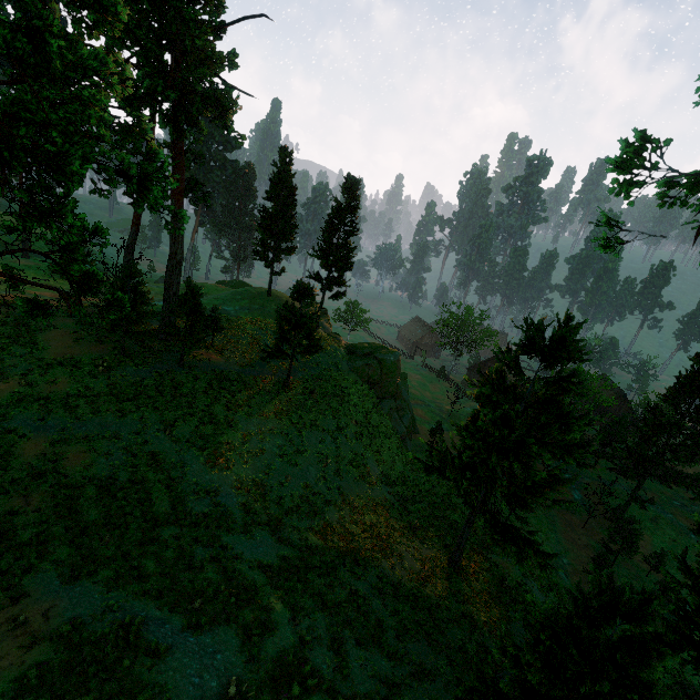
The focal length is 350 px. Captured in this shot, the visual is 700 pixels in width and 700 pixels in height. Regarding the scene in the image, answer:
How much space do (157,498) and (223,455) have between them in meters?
4.22

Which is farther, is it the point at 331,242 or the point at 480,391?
the point at 331,242

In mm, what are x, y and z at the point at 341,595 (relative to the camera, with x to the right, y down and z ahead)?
(-357, 10275, 14800)

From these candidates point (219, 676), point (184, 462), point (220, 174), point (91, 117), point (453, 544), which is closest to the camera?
point (91, 117)

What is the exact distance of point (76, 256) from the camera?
1313cm

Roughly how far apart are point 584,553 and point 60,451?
151ft

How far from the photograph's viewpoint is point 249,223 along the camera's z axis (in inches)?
2934

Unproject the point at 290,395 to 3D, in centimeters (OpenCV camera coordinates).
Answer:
(-473, 367, 2819)

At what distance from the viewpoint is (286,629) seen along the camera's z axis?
1190 centimetres

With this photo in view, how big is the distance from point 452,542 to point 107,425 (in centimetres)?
2335

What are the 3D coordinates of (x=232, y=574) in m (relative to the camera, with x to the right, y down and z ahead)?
(-4.47, 8.49, 13.38)

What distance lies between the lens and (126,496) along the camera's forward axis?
16.0 m

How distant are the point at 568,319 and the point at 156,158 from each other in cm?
1927

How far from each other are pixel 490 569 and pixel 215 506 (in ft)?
60.8

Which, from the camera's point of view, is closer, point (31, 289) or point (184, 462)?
point (184, 462)

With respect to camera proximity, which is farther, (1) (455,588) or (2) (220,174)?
(2) (220,174)

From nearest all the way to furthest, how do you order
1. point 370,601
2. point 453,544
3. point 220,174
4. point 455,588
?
point 370,601
point 455,588
point 453,544
point 220,174

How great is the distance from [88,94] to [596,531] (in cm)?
5534

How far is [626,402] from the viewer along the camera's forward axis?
6675 cm

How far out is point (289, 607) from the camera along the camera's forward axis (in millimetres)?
12927

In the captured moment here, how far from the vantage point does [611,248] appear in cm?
1817

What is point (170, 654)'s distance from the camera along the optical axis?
9.20 meters

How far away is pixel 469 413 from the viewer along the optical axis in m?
62.7
